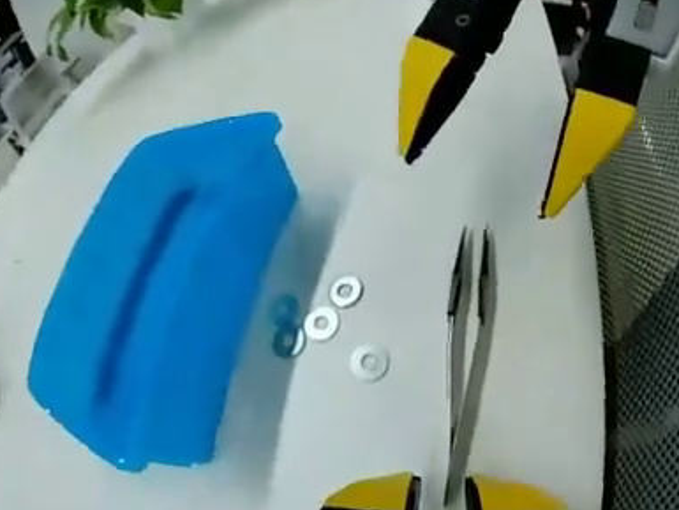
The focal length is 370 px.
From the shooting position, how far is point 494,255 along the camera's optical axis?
15.8cm

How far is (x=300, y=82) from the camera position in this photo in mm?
301

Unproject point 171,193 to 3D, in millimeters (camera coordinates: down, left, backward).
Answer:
(-44, 119, -239)

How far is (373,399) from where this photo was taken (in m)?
0.139

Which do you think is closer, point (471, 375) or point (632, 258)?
point (471, 375)

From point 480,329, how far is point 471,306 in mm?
11

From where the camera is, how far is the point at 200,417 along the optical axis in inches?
5.51

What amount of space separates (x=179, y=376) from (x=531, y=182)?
18.9cm

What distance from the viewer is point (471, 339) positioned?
140mm

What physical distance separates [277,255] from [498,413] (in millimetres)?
131

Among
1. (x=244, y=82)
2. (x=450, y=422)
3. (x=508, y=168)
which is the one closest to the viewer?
(x=450, y=422)

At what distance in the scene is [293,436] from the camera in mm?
141

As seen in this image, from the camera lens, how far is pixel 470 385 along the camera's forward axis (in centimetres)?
13.0

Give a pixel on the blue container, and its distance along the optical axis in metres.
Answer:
(163, 292), 0.205 metres

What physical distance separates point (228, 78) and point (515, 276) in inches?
13.87

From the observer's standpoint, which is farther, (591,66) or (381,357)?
(381,357)

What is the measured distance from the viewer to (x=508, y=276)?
15.0cm

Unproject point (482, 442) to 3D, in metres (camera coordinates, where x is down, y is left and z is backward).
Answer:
(0.069, -0.050, -0.117)
